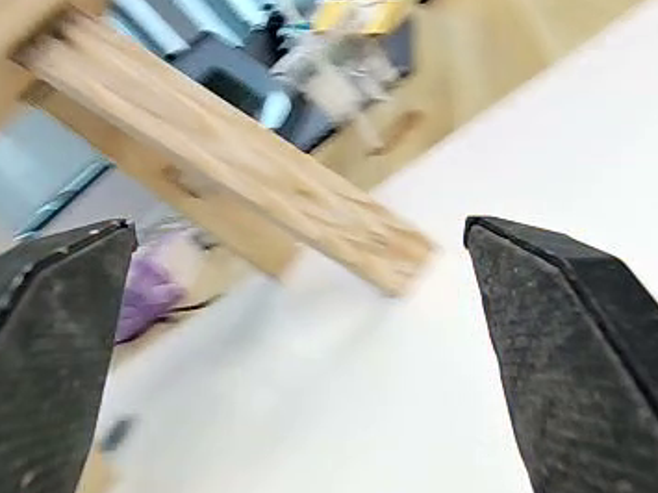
[INFO] proximity winner point column 34, row 277 vs point column 154, row 71: Point column 34, row 277
[INFO] range to point column 605, row 347: 0.063 m
[INFO] range to point column 290, row 214: 0.289 m
[INFO] point column 23, row 251 depth (from camera): 0.073 m
